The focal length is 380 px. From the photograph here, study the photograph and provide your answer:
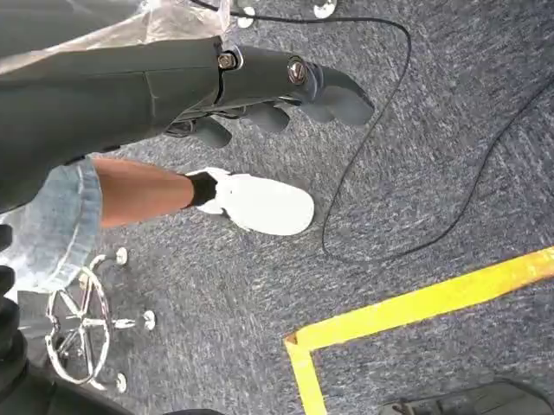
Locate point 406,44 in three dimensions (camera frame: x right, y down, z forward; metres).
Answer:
(0.227, -0.288, 0.674)

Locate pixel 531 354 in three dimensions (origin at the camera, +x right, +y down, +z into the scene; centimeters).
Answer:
(36.2, 20.9, 54.7)

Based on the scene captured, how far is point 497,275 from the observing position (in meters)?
0.58

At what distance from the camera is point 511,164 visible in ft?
1.93

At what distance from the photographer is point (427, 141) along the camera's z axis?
65.0cm

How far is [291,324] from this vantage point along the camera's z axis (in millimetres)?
761

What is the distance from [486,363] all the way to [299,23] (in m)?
0.70

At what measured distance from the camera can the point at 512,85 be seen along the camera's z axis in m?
0.59

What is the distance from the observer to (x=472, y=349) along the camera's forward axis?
584 mm

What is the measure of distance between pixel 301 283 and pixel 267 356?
179 millimetres

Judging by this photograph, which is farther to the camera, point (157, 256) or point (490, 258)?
point (157, 256)

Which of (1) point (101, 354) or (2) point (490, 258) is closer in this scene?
(2) point (490, 258)

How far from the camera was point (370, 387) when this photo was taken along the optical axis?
25.88 inches

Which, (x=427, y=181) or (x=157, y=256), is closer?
(x=427, y=181)

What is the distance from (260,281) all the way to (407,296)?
300 mm

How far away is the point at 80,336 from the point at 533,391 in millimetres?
1081

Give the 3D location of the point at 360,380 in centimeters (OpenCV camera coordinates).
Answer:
(14.7, 30.7, 66.7)

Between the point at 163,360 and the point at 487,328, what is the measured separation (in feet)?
2.40

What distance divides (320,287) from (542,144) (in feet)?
1.40

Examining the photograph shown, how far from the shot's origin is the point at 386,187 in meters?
0.68

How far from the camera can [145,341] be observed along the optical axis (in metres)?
0.96
